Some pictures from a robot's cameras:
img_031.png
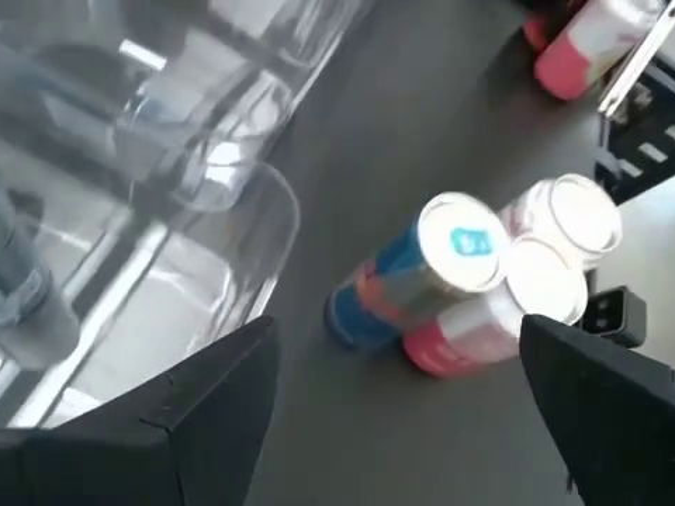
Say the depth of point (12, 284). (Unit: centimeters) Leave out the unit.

21.9

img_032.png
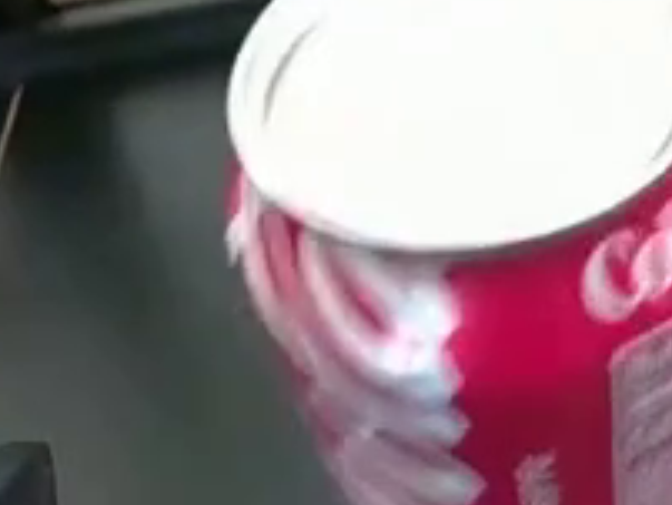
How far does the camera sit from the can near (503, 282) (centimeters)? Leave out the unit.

10.6

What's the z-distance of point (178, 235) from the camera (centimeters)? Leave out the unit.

29.2

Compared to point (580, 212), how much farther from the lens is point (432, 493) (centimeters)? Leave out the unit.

3.0

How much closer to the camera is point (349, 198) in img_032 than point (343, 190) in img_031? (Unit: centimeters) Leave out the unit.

25.8

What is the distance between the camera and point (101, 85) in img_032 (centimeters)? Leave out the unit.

34.2

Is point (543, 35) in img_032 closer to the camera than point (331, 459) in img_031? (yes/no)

yes

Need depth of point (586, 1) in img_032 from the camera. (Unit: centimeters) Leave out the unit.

11.8

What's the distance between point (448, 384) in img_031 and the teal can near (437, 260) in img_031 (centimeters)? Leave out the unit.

15.8

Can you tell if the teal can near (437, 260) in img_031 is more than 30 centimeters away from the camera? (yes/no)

no

